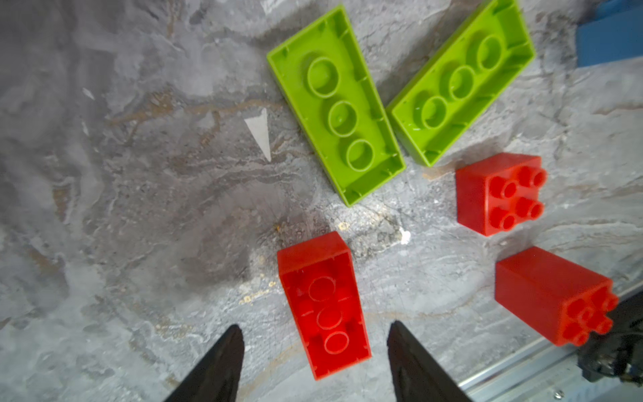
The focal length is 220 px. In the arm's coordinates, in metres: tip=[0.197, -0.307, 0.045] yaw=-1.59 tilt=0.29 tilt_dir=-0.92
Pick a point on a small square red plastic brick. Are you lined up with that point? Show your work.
Small square red plastic brick: pixel (499, 185)
Spot straight below the gripper: (310, 315)
Error right in the picture ≈ 0.090 m
Error up in the picture ≈ 0.054 m
Picture right, in the arm's axes = (cos(yaw), sin(yaw)) = (cos(-1.59), sin(-1.59)) = (-0.019, -1.000)
Picture up, in the arm's axes = (-sin(yaw), cos(yaw)) = (1.000, -0.019)
Move = error right * picture right + error up * picture up = 0.090 * (-0.019, -1.000) + 0.054 * (1.000, -0.019) = (0.052, -0.091) m
New position = tip + move = (0.197, -0.307) + (0.052, -0.091) = (0.249, -0.398) m
Distance to move = sqrt(0.052^2 + (-0.091)^2) = 0.105 m
Lined up (within 0.02 m)? 0.105 >= 0.02, so no
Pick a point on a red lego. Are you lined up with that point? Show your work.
Red lego: pixel (313, 263)
Spot straight below the gripper: (310, 315)
Error right in the picture ≈ 0.002 m
Error up in the picture ≈ 0.025 m
Picture right, in the arm's axes = (cos(yaw), sin(yaw)) = (cos(-1.59), sin(-1.59)) = (-0.019, -1.000)
Picture up, in the arm's axes = (-sin(yaw), cos(yaw)) = (1.000, -0.019)
Move = error right * picture right + error up * picture up = 0.002 * (-0.019, -1.000) + 0.025 * (1.000, -0.019) = (0.025, -0.002) m
New position = tip + move = (0.197, -0.307) + (0.025, -0.002) = (0.222, -0.309) m
Distance to move = sqrt(0.025^2 + (-0.002)^2) = 0.025 m
Lined up (within 0.02 m)? 0.025 >= 0.02, so no
